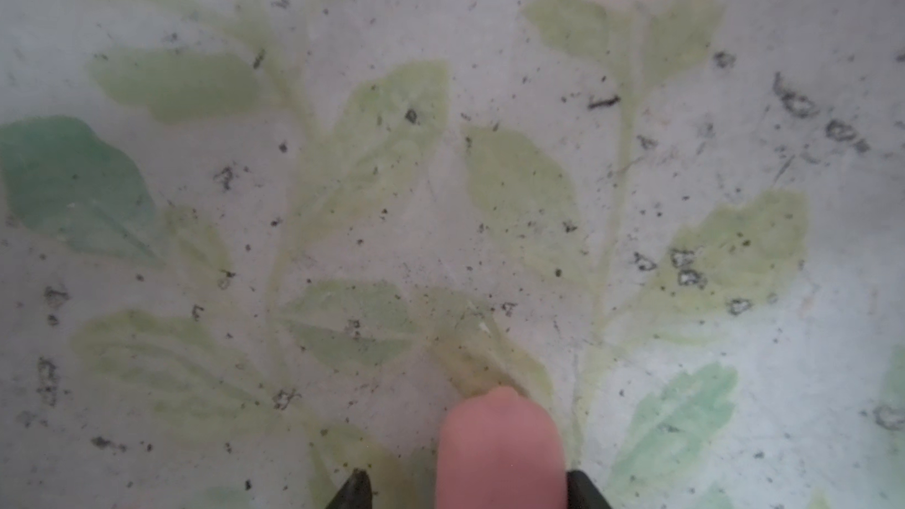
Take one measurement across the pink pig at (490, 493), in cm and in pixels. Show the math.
Physical size ~ 3.1 cm
Edges: (435, 501), (566, 484)
Apparent size = sqrt((566 - 435)**2 + (501 - 484)**2) = 132 px
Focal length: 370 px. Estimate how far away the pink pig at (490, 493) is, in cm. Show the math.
Depth = focal length * physical size / apparent size = 370 * 3.1 / 132 = 8.7 cm
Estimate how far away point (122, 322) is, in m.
0.10
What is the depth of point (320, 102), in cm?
10.1
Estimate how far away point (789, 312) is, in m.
0.10
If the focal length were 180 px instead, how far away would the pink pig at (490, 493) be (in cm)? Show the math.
Depth = focal length * physical size / apparent size = 180 * 3.1 / 132 = 4.2 cm
